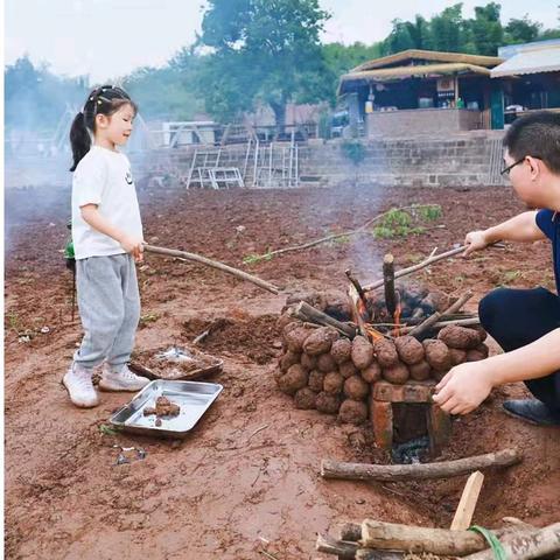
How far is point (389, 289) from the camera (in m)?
3.558
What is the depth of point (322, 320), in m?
3.518
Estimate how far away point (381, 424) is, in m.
3.201
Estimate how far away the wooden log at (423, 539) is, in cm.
190.5
